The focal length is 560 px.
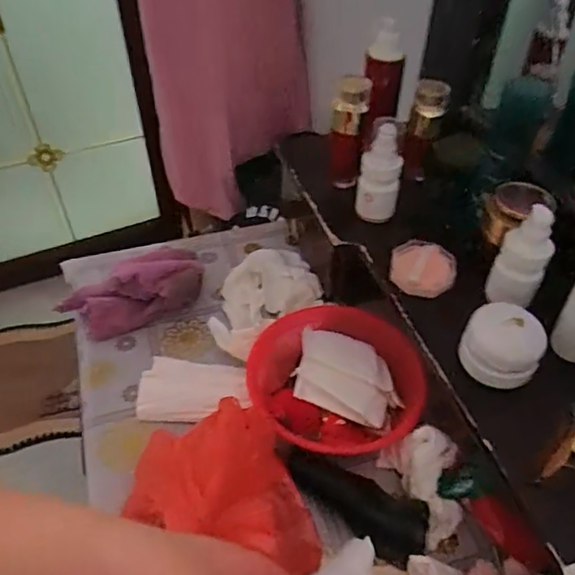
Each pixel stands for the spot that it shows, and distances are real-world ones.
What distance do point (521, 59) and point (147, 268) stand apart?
49.5 cm

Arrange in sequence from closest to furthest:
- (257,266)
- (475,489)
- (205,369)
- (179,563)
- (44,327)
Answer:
(179,563), (475,489), (205,369), (257,266), (44,327)

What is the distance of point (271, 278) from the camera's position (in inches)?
27.27

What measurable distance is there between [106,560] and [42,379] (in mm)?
1352

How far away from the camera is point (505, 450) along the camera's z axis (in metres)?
0.505

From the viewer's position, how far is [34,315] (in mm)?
1536

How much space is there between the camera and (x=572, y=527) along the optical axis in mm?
454

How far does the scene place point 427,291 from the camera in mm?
533

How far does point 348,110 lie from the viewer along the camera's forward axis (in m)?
0.588

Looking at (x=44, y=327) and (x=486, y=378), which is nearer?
(x=486, y=378)

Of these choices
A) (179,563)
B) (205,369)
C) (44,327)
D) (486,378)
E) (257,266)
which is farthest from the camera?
(44,327)

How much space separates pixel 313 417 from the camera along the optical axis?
53.5cm

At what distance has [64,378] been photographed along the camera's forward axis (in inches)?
59.60

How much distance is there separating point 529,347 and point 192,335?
384 millimetres

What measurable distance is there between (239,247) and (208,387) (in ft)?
0.785

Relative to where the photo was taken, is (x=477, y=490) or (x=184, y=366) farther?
(x=184, y=366)

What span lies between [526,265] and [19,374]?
1.407m

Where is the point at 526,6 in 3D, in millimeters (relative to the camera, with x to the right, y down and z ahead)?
(259, -305, 602)

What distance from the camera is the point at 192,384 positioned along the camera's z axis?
0.589 metres

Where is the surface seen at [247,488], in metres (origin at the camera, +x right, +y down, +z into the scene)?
(-0.033, 0.164, 0.453)

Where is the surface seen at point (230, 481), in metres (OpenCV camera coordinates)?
(-0.046, 0.155, 0.446)

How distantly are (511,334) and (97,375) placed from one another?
1.459 feet

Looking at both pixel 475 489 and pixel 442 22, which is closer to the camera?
pixel 475 489
